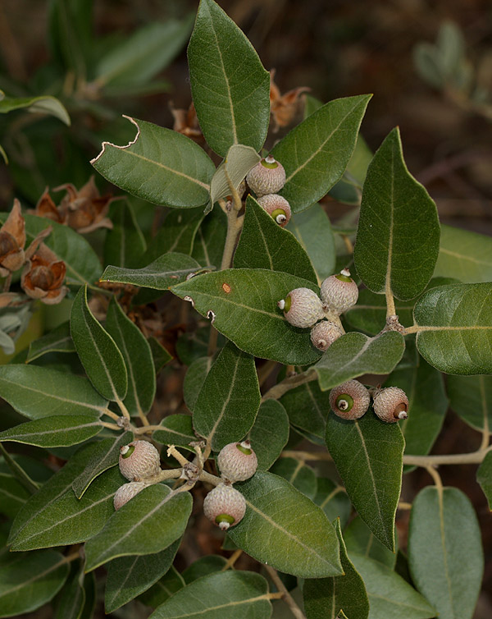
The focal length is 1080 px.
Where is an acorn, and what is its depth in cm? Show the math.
Location: (225, 506)
Opposite edges: (220, 483), (227, 529)
Apparent span = sqrt((227 - 220)^2 + (529 - 483)^2) = 47 px
True span ≈ 1.2 cm
Distance = focal length * true span / apparent span = 1080 * 1.2 / 47 = 27.6 cm
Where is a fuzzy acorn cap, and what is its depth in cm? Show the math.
Location: (302, 307)
Opposite edges: (280, 300), (323, 315)
Apparent span = sqrt((323 - 280)^2 + (315 - 300)^2) = 46 px
True span ≈ 1.2 cm
Distance = focal length * true span / apparent span = 1080 * 1.2 / 46 = 28.2 cm
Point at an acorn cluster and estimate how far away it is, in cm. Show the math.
Location: (321, 308)
Opposite edges: (294, 326), (354, 281)
Apparent span = sqrt((354 - 294)^2 + (326 - 281)^2) = 75 px
True span ≈ 2.0 cm
Distance = focal length * true span / apparent span = 1080 * 2.0 / 75 = 28.8 cm
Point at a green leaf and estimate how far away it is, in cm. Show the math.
Location: (396, 226)
Opposite edges: (391, 131), (401, 299)
Apparent span = sqrt((401 - 391)^2 + (299 - 131)^2) = 168 px
True span ≈ 4.5 cm
Distance = focal length * true span / apparent span = 1080 * 4.5 / 168 = 28.9 cm
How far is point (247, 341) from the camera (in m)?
0.293
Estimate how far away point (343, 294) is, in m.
0.291
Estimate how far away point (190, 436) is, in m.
0.320
